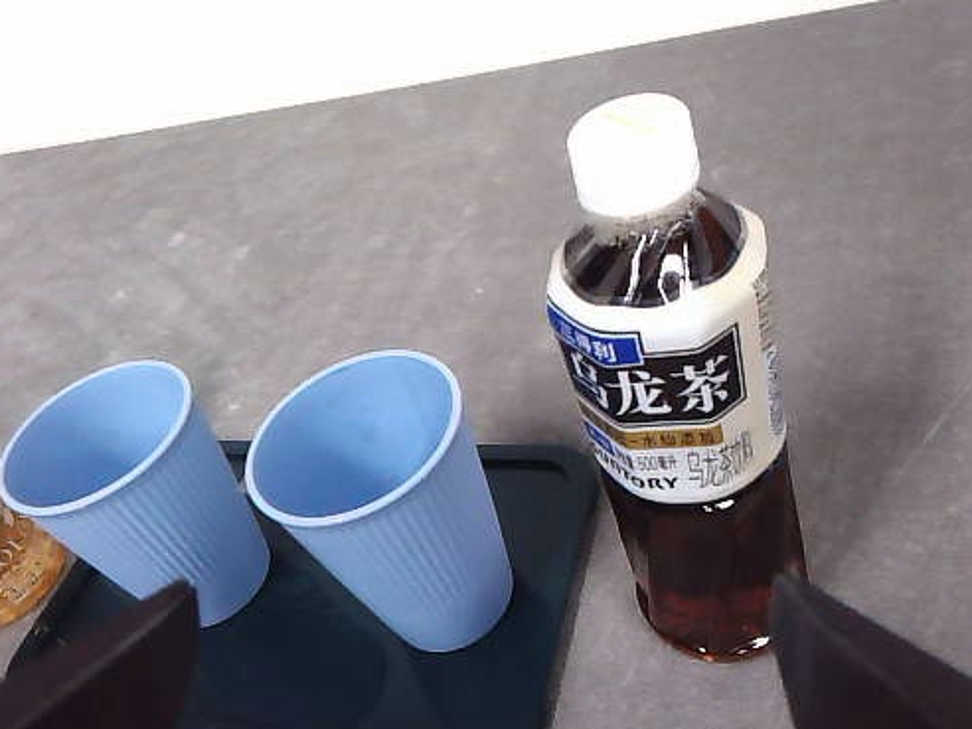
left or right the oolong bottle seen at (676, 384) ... Right.
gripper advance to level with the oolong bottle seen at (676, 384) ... 11.3 centimetres.
